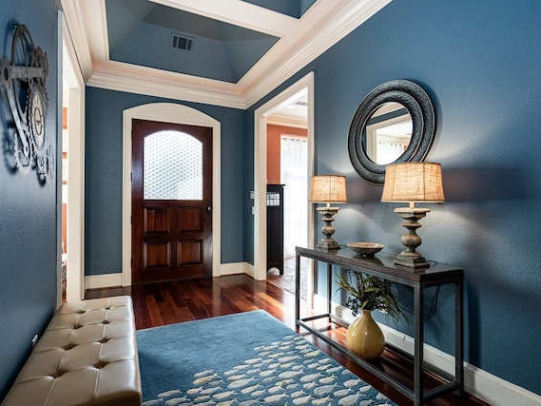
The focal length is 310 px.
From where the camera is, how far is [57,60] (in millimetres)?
2118

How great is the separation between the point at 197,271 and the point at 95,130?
2255 mm

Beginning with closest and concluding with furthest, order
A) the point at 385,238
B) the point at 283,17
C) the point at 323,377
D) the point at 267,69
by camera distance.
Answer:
1. the point at 323,377
2. the point at 385,238
3. the point at 283,17
4. the point at 267,69

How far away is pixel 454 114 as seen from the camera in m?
1.89

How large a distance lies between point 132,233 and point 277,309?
7.04 feet

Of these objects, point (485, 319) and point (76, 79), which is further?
point (76, 79)

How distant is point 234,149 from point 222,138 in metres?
0.25

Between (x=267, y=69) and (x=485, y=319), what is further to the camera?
(x=267, y=69)

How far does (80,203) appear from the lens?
3.34m

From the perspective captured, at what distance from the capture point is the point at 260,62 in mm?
3629

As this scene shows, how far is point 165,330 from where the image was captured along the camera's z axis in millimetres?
2535

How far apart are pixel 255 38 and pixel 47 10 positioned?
7.08 feet

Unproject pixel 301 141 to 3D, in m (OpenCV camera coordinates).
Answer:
(0.60, -1.20, 6.05)

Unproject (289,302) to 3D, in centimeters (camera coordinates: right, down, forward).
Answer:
(20, 107, 332)

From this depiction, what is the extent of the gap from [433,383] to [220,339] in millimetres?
1445

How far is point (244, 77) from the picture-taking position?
4062 millimetres

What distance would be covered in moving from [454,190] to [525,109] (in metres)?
0.52

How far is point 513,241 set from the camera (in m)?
1.61

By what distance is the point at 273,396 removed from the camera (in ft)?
5.57

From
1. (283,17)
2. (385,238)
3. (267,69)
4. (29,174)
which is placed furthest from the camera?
(267,69)

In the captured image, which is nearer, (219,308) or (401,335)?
(401,335)

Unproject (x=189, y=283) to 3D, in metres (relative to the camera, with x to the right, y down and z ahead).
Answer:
(-1.06, 1.06, 4.04)

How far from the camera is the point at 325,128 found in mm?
2980
